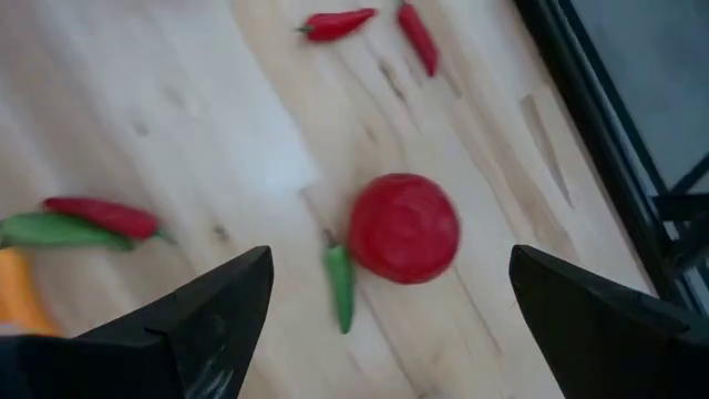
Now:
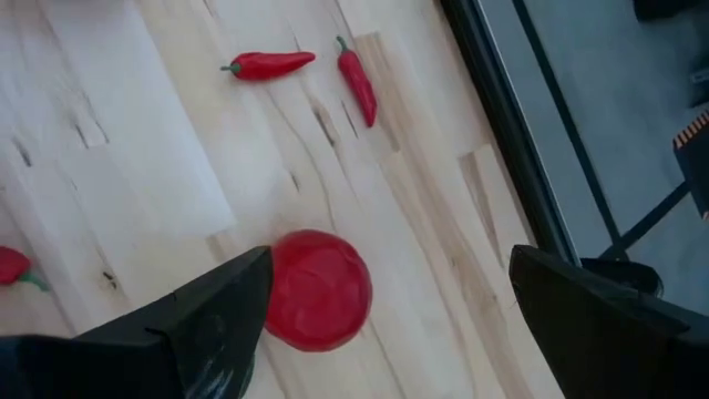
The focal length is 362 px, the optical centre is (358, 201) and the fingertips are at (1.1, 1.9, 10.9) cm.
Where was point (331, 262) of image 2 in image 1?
[422, 198]
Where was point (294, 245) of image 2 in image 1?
[384, 186]
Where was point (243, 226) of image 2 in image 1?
[329, 179]
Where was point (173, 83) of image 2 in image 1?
[252, 49]
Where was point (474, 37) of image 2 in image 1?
out of view
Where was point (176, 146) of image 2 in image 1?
[261, 108]
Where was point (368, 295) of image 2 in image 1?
[458, 229]
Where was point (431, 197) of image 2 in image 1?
[496, 142]
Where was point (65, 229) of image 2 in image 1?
[182, 190]
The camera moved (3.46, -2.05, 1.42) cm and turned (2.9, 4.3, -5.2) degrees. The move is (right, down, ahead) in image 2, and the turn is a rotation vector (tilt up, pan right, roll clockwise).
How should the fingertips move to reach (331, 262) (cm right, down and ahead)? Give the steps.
In image 1: (422, 198)
Lens distortion: small
Corrected for the turn = (422, 198) rotated by (-2.9, -4.3, 5.2) degrees = (394, 221)
Disparity in x = 394 - 331 = 63 px
Pixels from centre = 394 - 358 = 36 px
Depth = (focal length * move right - pixels from centre * move ahead) / disparity = (362 * 3.46 - 36 * 1.42) / 63 = (1252.52 - 51.12) / 63 = 1201.4 / 63 = 19.1 cm
Right of the camera = (x - centre x) * depth / focal length = (331 - 358) * 19.1 / 362 = -1.4 cm
Down from the camera = (y - centre y) * depth / focal length = (262 - 201) * 19.1 / 362 = 3.2 cm
Offset = (right, down, depth) - fingertips = (-1.4, 3.2, 19.1) - (1.1, 1.9, 10.9) = (-2.5, 1.3, 8.2) cm
Between the fingers? no
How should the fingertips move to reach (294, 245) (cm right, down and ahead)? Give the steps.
In image 1: (384, 186)
Lens distortion: small
Corrected for the turn = (384, 186) rotated by (-2.9, -4.3, 5.2) degrees = (357, 206)
Disparity in x = 357 - 294 = 63 px
Pixels from centre = 357 - 358 = -1 px
Depth = (focal length * move right - pixels from centre * move ahead) / disparity = (362 * 3.46 - (-1) * 1.42) / 63 = (1252.52 - (-1.42)) / 63 = 1253.94 / 63 = 19.9 cm
Right of the camera = (x - centre x) * depth / focal length = (294 - 358) * 19.9 / 362 = -3.5 cm
Down from the camera = (y - centre y) * depth / focal length = (245 - 201) * 19.9 / 362 = 2.4 cm
Offset = (right, down, depth) - fingertips = (-3.5, 2.4, 19.9) - (1.1, 1.9, 10.9) = (-4.6, 0.5, 9.0) cm
Between the fingers? no
